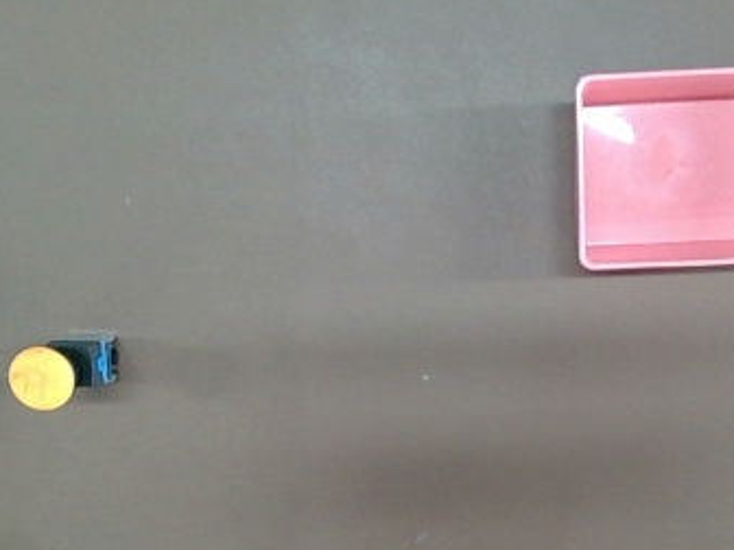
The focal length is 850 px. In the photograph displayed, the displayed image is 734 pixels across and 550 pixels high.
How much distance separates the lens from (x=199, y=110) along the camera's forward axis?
22.58 inches

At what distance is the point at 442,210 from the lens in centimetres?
56.2

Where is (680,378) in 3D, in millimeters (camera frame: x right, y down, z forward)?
(213, 70, 554)

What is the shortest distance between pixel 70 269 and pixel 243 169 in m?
0.137

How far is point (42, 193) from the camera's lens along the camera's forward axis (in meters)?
0.590

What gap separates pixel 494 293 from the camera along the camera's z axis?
0.563 meters

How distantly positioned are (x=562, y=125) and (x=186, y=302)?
275mm

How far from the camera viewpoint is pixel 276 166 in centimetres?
57.1

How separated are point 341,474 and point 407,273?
14.8 cm

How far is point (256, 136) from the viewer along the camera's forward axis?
0.571 meters

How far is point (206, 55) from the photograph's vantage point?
0.570 meters

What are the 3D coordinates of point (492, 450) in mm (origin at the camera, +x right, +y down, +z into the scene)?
(87, 122, 572)

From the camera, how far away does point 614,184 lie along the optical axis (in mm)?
547

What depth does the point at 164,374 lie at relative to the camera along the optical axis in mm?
592

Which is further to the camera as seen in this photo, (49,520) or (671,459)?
(49,520)

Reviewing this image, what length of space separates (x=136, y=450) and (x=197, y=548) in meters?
0.083

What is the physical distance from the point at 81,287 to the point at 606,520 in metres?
0.396

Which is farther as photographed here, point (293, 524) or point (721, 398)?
point (293, 524)

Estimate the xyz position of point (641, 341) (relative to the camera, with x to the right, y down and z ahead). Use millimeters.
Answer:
(185, 45, 555)

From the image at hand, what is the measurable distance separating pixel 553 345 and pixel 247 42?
280 mm
